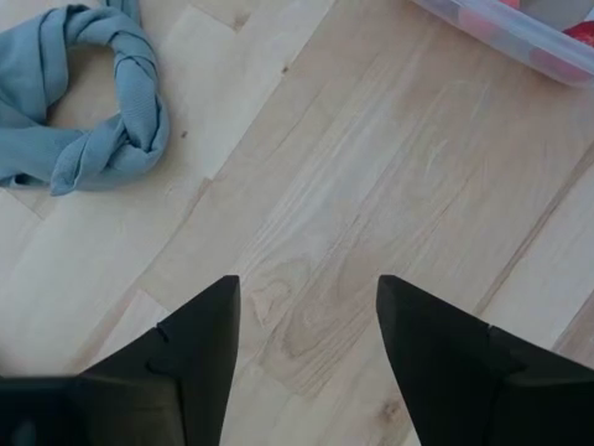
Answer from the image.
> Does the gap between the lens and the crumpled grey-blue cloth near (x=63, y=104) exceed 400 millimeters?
Nope.
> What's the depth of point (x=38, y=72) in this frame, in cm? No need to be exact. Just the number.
27
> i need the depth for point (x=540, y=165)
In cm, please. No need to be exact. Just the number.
25
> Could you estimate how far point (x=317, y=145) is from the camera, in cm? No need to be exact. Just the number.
27
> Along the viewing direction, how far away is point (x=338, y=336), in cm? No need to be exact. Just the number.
26
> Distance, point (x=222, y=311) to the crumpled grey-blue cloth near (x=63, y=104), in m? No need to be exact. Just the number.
0.29
